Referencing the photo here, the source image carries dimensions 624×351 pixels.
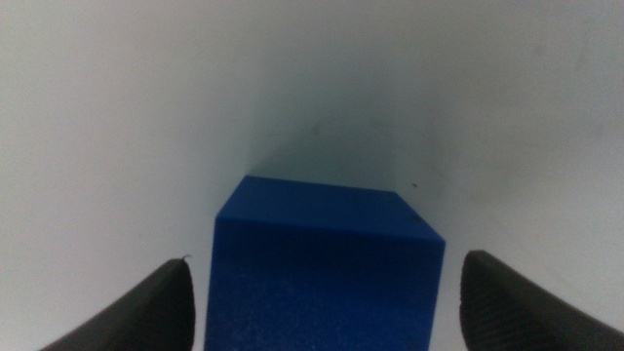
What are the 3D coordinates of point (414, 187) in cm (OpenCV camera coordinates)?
(3.4, 0.3, 15.4)

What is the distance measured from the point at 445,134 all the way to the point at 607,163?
5.9 cm

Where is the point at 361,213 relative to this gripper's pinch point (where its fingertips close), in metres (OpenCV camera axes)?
(0.009, -0.019, 0.004)

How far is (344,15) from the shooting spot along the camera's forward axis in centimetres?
14.5

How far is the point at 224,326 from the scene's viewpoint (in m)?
0.105

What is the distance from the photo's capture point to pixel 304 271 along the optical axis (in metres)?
0.102

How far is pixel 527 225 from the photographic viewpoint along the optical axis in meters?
0.158

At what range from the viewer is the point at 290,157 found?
0.152 meters

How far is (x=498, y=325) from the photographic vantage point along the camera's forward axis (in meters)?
0.097

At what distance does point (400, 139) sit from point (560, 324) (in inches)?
3.28

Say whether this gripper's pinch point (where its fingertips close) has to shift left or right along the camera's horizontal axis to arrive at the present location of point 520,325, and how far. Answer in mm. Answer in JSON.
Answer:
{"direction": "right", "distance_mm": 37}

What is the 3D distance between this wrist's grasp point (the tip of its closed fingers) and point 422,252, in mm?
35

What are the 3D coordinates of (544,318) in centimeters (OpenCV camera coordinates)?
(4.2, 2.6, 8.2)

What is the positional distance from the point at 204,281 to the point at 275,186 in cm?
4.7

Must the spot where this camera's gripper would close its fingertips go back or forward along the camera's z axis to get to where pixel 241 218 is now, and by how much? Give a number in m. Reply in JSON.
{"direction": "back", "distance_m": 0.018}

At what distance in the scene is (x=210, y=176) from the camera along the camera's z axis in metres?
0.152

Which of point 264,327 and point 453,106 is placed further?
point 453,106

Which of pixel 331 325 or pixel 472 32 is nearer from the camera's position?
pixel 331 325

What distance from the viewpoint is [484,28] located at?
0.146 m

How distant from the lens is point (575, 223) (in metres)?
0.158

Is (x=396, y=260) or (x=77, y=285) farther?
(x=77, y=285)

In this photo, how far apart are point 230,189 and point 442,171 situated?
0.074 meters

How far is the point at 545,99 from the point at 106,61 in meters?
0.147

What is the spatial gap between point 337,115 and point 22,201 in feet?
0.369

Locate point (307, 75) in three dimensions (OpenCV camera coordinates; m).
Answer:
(-0.003, -0.034, 0.147)
